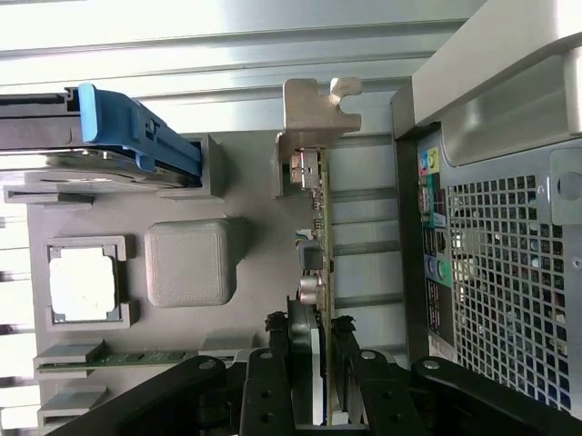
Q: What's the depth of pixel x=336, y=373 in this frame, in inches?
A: 5.1 in
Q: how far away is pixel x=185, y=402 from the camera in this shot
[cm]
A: 9.2 cm
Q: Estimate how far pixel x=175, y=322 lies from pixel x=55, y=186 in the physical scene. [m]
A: 0.129 m
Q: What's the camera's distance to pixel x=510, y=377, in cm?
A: 16.2 cm
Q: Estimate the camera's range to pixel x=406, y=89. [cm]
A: 21.8 cm
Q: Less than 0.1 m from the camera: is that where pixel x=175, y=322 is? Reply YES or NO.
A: NO
